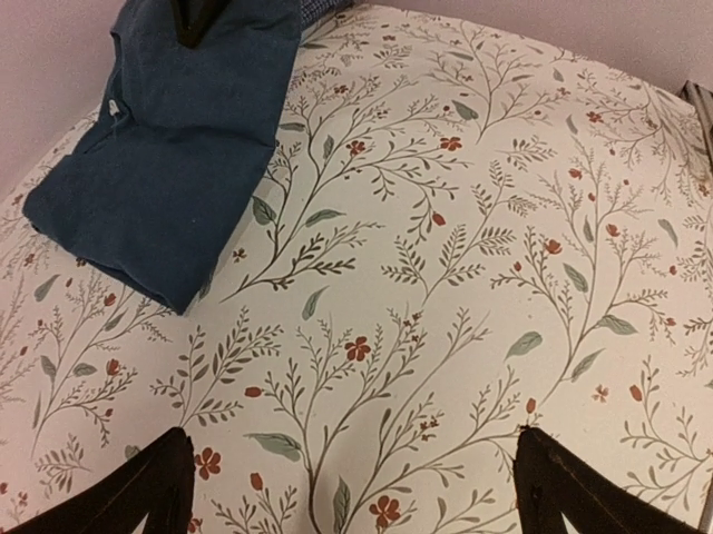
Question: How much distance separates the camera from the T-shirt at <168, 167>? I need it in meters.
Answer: 0.269 meters

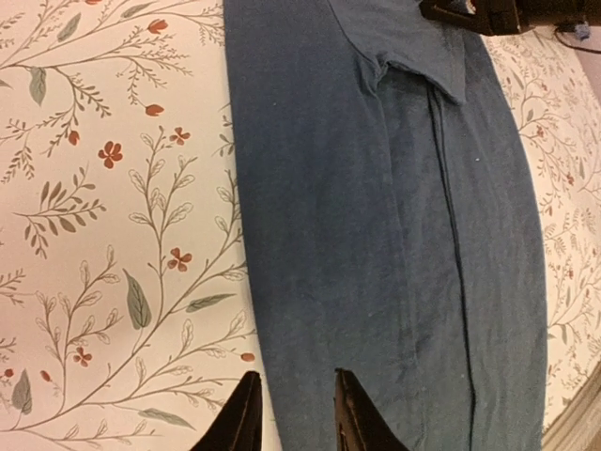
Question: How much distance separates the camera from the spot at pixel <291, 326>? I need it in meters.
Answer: 0.183 meters

